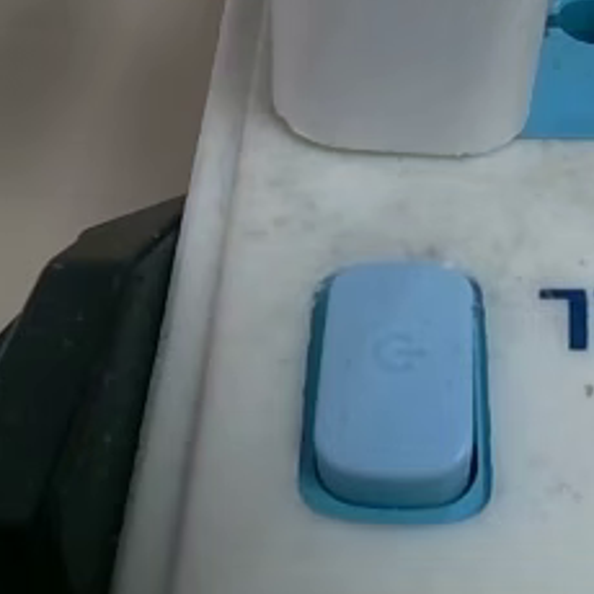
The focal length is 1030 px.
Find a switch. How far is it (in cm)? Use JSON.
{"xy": [393, 417], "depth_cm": 7.0}
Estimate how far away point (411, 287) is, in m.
0.078
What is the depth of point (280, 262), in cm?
8.4
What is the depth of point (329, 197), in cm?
8.9
